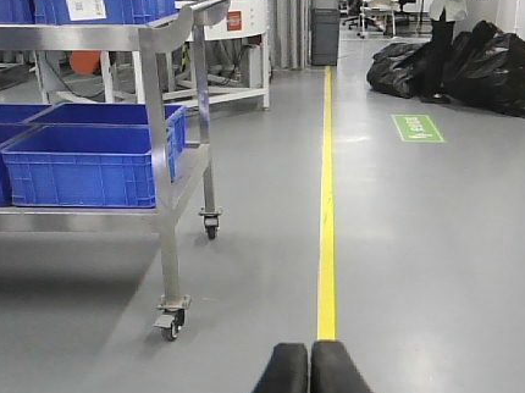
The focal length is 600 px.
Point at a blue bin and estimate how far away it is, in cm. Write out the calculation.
Position in the image: (88, 162)
Edge pixels: (6, 166), (150, 166)
Span in the image = 150 − 6 = 144 px
Real span ≈ 40.9 cm
Depth = focal length × real span ÷ span in the image = 600 × 40.9 ÷ 144 = 170.4 cm
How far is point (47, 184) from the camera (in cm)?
173.9
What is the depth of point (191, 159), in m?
2.204
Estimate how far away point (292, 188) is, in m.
3.068
